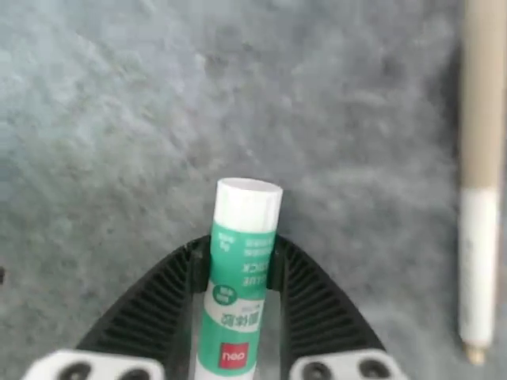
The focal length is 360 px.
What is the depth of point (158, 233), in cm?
12.2
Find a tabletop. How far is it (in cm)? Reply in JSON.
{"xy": [104, 119], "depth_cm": 11.0}
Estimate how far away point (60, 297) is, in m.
0.13
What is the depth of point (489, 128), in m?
0.10
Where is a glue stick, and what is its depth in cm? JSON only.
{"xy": [242, 262], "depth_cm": 11.1}
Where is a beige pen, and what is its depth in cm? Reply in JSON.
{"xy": [479, 158], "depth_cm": 10.8}
